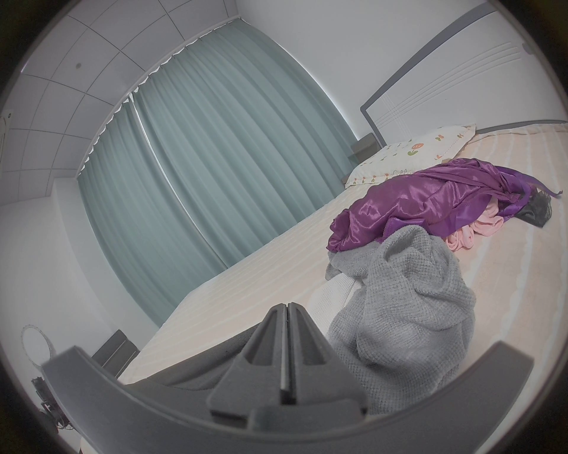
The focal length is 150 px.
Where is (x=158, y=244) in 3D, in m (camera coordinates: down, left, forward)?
(0.188, 1.349, 1.358)

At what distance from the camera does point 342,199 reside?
2.861ft

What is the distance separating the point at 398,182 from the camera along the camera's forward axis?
0.20 m

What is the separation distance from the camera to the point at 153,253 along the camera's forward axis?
1.38 m

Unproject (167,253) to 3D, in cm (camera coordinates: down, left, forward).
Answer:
(28.4, 123.7, 137.7)

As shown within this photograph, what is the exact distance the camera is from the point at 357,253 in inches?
7.93

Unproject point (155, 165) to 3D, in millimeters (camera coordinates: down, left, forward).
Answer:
(-612, 1276, 1187)

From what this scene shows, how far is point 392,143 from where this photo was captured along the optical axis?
2.838 feet

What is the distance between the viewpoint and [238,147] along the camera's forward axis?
1.20m

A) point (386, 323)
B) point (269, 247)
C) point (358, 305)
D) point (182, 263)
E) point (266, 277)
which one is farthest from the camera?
point (182, 263)

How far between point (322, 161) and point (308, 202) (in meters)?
0.40

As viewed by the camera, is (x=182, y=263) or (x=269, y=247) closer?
(x=269, y=247)

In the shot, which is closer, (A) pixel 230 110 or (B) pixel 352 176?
(B) pixel 352 176

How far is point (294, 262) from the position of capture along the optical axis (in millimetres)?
505

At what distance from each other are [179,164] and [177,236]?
701 millimetres

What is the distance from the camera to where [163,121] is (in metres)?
1.09

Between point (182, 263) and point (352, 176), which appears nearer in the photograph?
point (352, 176)

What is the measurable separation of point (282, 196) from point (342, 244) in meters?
1.09

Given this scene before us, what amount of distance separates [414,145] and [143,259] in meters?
2.47

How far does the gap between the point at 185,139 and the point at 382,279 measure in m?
1.68

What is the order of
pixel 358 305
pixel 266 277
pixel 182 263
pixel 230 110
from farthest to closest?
pixel 182 263
pixel 230 110
pixel 266 277
pixel 358 305

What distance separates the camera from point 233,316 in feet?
1.32

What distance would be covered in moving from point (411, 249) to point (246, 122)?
4.830ft
